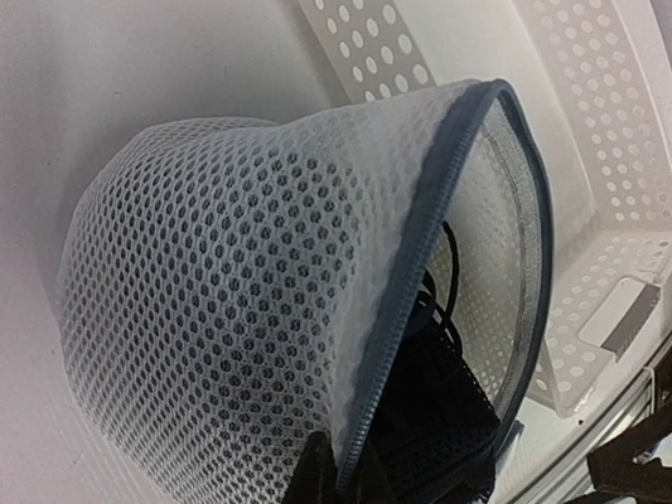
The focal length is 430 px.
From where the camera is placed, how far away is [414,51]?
17.6 centimetres

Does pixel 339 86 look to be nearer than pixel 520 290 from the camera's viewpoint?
No

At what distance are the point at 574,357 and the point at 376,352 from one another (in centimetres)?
23.4

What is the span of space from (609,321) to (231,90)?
28.3cm

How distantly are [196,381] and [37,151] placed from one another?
0.142 m

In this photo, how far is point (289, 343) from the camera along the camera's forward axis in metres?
0.099

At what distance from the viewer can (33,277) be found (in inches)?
6.70

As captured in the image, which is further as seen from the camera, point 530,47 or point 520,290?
point 530,47

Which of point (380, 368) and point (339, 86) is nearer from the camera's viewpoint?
point (380, 368)

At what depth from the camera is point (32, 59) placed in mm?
161

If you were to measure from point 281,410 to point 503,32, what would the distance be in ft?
1.027

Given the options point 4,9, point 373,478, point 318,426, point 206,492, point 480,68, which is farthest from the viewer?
point 480,68

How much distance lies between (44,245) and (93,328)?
6.1cm

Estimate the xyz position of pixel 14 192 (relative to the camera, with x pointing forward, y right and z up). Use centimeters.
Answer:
(16.4, -15.2, 2.6)

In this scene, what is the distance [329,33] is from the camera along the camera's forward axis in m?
0.210

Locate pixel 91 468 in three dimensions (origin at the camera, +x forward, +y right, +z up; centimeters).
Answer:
(18.2, -12.8, -11.5)

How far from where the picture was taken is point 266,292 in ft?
0.332

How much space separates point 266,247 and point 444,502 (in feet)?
0.396

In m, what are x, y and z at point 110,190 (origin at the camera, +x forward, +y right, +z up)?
(0.138, -0.080, 0.021)

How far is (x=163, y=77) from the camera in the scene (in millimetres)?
191

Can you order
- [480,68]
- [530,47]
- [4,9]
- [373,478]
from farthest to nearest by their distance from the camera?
[530,47], [480,68], [4,9], [373,478]

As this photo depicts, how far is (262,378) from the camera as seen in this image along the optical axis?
10.3cm

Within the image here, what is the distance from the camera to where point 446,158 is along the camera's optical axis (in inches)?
3.01
